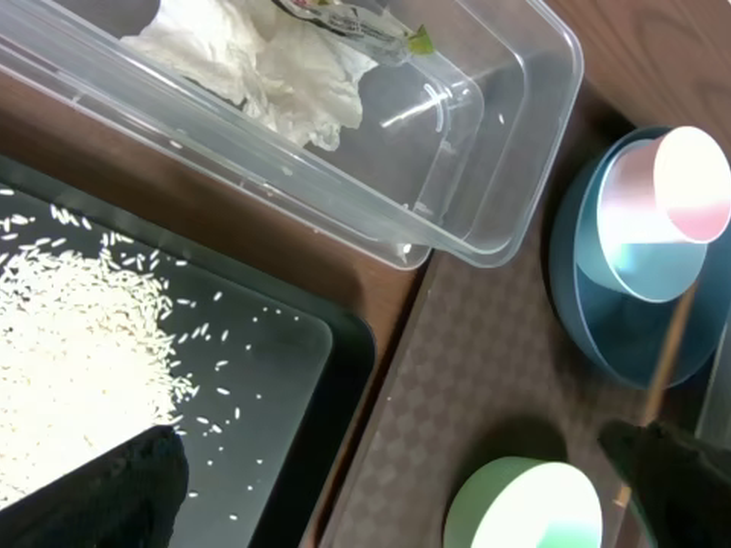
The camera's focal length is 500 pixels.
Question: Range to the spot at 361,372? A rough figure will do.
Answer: I'd estimate 29cm.

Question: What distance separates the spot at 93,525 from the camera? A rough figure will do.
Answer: 7cm from the camera.

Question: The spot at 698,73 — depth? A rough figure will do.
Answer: The depth is 45cm.

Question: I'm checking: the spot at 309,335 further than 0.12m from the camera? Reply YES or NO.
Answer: YES

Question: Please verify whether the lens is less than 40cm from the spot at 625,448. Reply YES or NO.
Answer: YES

